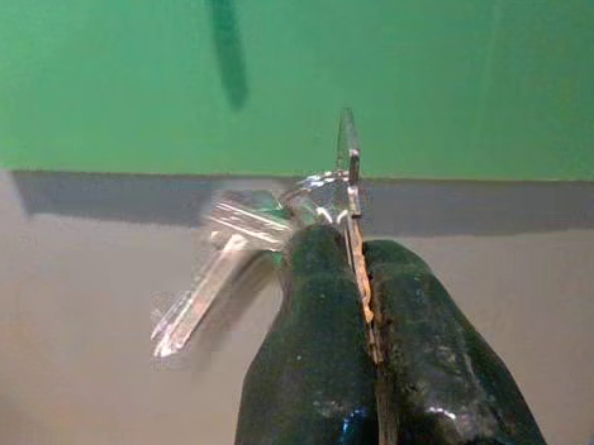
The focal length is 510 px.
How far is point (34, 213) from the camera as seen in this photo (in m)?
0.484

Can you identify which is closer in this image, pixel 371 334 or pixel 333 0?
pixel 371 334

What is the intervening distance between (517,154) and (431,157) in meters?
0.068

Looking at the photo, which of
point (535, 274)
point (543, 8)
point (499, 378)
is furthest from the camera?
point (535, 274)

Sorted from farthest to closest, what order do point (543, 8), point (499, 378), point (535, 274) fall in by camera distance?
1. point (535, 274)
2. point (543, 8)
3. point (499, 378)

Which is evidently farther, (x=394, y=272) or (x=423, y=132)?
(x=423, y=132)

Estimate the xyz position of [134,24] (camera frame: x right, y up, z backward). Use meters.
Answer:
(-0.115, 0.140, -0.366)

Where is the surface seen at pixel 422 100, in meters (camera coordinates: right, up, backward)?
(0.093, 0.091, -0.380)

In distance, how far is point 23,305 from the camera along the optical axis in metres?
0.558

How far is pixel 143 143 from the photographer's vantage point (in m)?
0.416

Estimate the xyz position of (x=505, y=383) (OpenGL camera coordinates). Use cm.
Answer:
(2.5, -1.9, -6.1)

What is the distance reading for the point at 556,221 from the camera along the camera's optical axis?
0.449 m

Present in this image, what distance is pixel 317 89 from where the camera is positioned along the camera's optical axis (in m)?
0.379

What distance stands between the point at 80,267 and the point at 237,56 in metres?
0.279

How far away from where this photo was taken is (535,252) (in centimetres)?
46.8

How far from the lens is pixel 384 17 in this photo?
0.349 m

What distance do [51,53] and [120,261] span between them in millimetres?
201

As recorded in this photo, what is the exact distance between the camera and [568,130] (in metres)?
0.389

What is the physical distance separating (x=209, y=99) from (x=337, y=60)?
0.100 metres

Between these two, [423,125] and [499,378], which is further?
[423,125]

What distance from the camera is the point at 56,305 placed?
1.810 feet

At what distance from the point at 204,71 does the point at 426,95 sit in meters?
0.164

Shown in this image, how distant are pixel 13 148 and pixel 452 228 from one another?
38.2cm
